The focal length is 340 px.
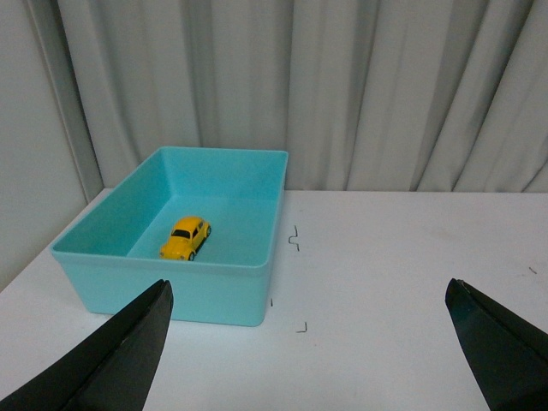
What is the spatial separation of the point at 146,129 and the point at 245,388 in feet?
1.517

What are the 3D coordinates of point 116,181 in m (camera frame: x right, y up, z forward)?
(-0.301, 0.056, 0.653)

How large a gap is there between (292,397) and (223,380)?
2.84 inches

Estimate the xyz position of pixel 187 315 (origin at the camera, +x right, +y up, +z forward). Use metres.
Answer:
(-0.101, -0.124, 0.403)

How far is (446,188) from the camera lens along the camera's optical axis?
0.652m

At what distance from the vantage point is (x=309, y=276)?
1.596 feet

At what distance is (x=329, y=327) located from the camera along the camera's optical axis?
41.3cm

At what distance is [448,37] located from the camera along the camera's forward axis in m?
0.516

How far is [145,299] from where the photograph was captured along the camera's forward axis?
0.088 meters

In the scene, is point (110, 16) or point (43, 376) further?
point (110, 16)

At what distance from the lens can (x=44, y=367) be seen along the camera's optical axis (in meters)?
0.364

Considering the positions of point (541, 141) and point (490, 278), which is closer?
point (490, 278)

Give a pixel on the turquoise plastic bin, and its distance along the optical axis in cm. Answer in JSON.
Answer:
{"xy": [258, 283], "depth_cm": 35.9}

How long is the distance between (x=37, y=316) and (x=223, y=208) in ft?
1.044

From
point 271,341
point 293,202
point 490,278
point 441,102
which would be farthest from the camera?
point 293,202

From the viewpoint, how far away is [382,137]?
0.593 m

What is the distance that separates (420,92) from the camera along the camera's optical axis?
0.552 m

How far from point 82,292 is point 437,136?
1.966ft
